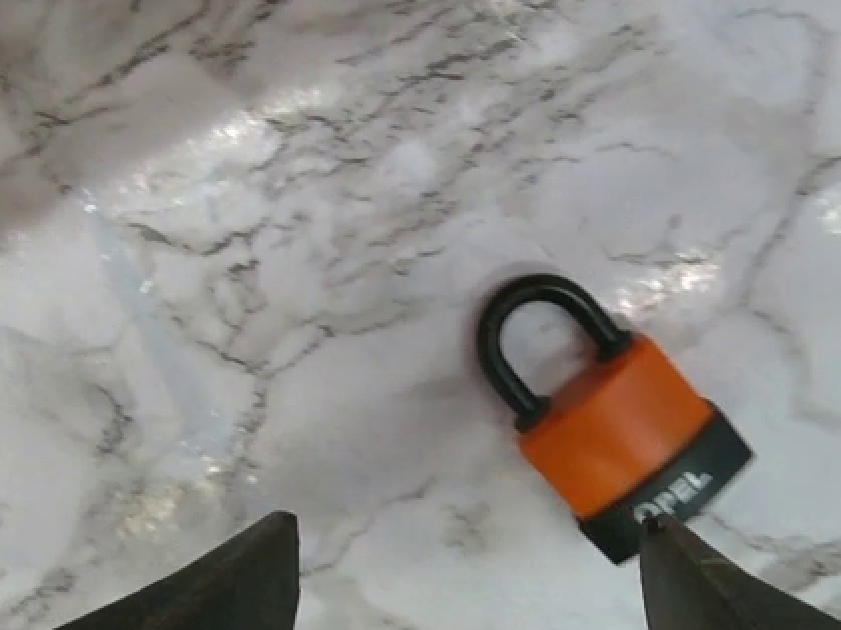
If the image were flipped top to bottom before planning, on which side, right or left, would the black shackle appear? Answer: Right.
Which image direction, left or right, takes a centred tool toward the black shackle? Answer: Right.
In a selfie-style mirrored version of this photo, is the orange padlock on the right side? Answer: No.
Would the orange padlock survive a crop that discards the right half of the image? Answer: No.
